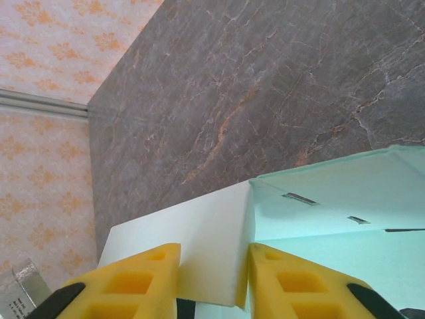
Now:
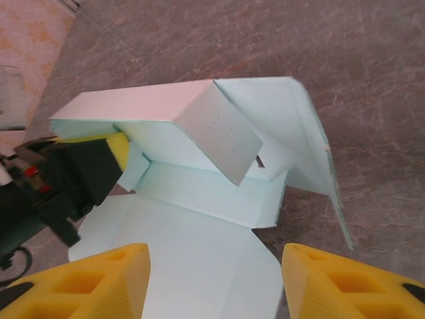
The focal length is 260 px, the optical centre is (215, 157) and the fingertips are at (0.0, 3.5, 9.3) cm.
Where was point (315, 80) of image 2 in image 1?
[346, 66]
